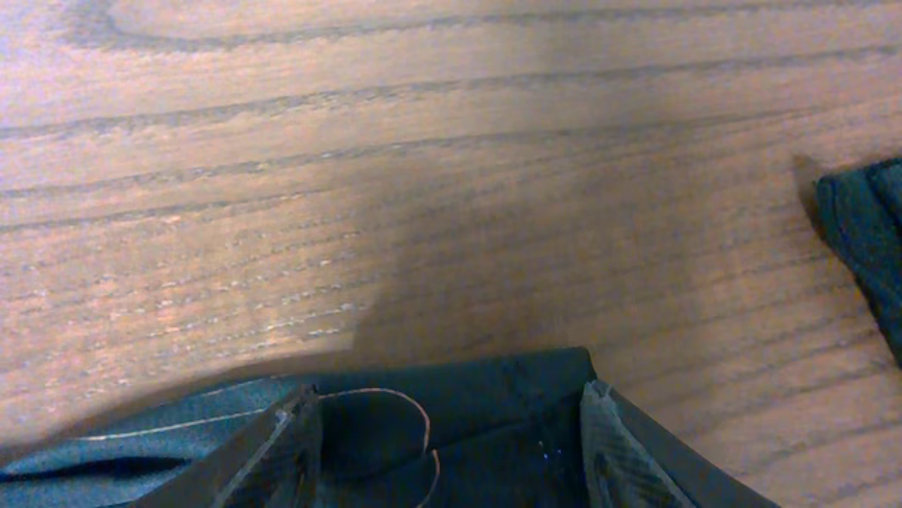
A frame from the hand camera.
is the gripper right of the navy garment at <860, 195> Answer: no
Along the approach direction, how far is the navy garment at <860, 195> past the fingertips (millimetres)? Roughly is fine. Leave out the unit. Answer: 30
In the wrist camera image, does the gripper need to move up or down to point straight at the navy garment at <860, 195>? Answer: up
